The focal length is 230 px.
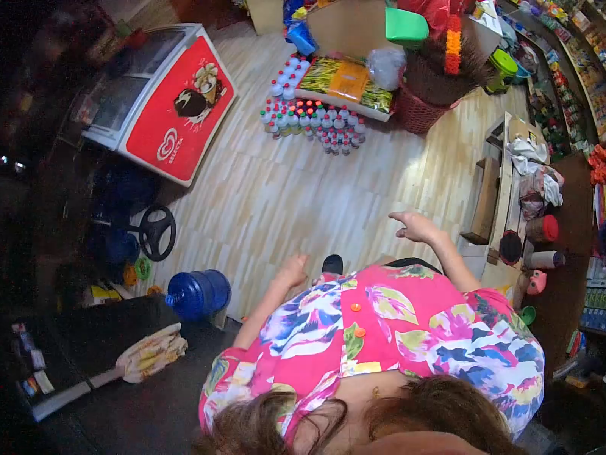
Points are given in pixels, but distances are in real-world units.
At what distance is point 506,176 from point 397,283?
1.209 meters

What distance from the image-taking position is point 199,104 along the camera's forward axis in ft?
3.783

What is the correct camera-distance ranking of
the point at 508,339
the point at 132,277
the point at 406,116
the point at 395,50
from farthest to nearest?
the point at 132,277
the point at 406,116
the point at 395,50
the point at 508,339

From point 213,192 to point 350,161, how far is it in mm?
895

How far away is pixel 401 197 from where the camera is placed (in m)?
1.279

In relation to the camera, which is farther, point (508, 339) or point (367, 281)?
point (367, 281)

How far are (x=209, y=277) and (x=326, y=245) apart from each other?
689 mm

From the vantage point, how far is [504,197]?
874 mm

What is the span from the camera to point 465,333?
18.7cm

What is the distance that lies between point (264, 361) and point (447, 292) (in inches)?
9.84

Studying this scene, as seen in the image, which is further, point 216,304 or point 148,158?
point 216,304

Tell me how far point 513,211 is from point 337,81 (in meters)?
1.273

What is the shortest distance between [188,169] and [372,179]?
1.158m

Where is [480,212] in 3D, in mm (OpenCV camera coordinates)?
(1045, -92, 1087)

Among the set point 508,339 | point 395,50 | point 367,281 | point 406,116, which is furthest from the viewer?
point 406,116

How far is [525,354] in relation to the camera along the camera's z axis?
0.127 metres

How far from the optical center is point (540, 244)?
745 millimetres

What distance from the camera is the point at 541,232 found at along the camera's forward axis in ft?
2.382

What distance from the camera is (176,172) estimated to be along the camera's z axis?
1234 mm

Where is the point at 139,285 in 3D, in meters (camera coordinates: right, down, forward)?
(-1.286, 0.440, 1.437)

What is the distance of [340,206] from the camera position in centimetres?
132.6

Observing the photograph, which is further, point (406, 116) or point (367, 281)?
point (406, 116)

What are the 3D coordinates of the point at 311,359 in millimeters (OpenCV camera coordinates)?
(4, 140, 220)
